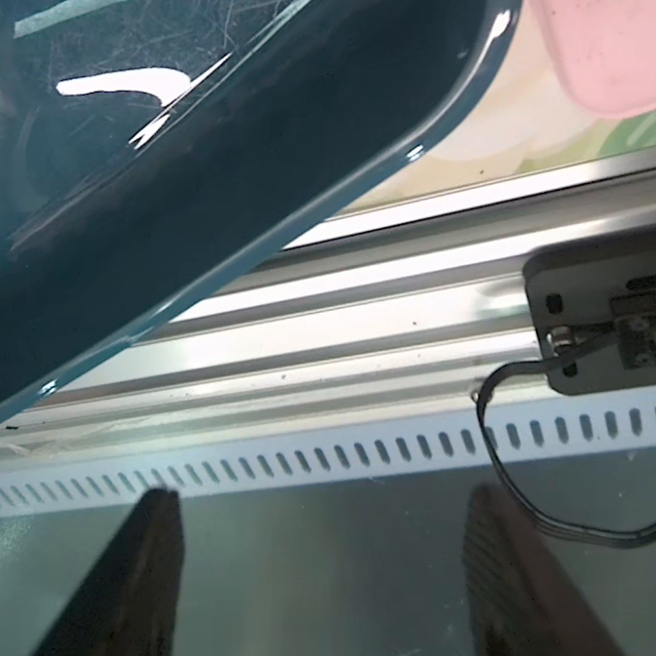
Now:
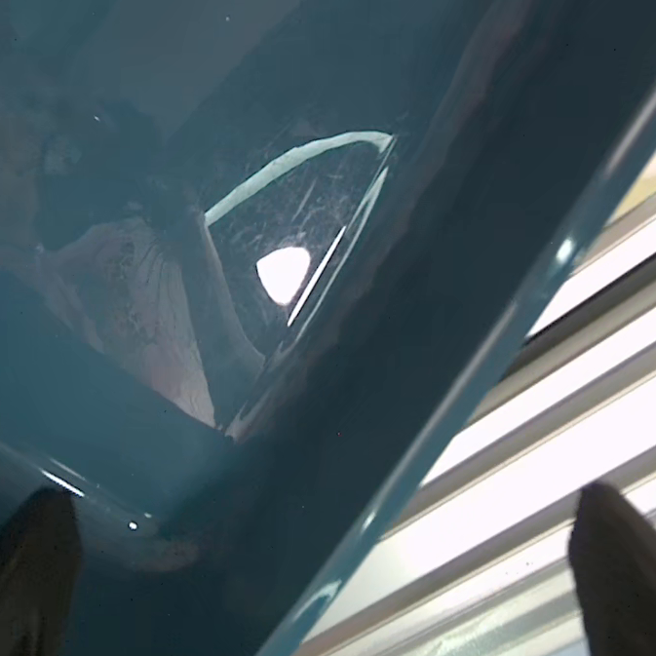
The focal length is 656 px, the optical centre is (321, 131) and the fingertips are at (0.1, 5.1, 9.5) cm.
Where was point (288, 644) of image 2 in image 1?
[2, 415]
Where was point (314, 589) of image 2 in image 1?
[35, 386]
